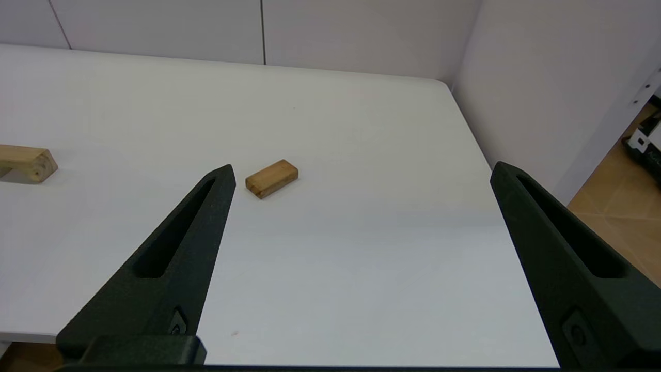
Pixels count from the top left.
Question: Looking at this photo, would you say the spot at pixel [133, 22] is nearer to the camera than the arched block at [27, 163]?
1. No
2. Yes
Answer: 1.

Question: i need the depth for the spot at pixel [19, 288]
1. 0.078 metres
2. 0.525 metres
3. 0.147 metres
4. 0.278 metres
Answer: 4.

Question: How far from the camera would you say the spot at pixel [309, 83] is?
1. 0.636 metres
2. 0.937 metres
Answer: 1.

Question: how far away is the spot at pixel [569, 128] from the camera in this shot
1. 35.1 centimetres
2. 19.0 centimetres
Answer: 1.

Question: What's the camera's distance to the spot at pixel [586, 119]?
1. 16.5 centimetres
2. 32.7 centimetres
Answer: 2.

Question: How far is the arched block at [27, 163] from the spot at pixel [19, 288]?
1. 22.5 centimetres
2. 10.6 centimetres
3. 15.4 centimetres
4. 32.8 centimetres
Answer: 3.

